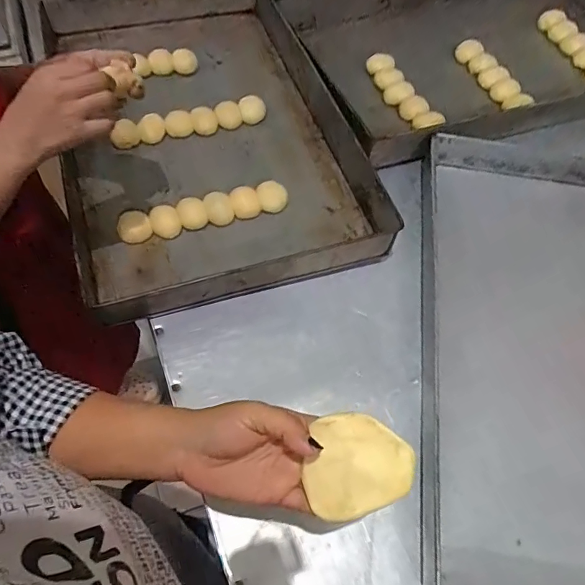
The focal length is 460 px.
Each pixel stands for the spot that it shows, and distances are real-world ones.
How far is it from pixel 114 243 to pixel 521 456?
608 millimetres

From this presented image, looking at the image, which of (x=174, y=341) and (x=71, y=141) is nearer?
(x=71, y=141)

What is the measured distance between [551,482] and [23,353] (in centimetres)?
60.9

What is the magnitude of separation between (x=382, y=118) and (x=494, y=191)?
0.23 meters

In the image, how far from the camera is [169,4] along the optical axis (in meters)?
0.94

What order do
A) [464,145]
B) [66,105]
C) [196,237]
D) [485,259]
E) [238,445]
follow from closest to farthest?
[238,445], [66,105], [196,237], [464,145], [485,259]

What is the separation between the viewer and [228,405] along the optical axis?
1.115 feet

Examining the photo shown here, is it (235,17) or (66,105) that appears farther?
(235,17)

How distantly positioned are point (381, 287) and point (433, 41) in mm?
631

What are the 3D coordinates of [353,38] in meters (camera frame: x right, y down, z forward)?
(0.116, -0.504, 0.994)

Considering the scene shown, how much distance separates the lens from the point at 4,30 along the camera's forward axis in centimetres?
191.7

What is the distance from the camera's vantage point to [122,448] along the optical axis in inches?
13.10

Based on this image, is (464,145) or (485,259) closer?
(464,145)

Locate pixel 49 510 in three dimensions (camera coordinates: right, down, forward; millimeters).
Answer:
(-124, 111, 220)

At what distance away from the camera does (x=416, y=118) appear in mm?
845

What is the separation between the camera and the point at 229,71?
888 millimetres

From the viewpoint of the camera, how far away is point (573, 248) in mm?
823

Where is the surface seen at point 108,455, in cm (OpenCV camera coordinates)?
(-13.9, 12.4, 33.2)

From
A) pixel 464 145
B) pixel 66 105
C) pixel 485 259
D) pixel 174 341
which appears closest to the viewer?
pixel 66 105

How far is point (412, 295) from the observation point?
2.090ft

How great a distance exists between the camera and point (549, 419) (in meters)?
0.61

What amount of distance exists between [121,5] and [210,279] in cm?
68.3

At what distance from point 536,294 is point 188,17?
0.86m
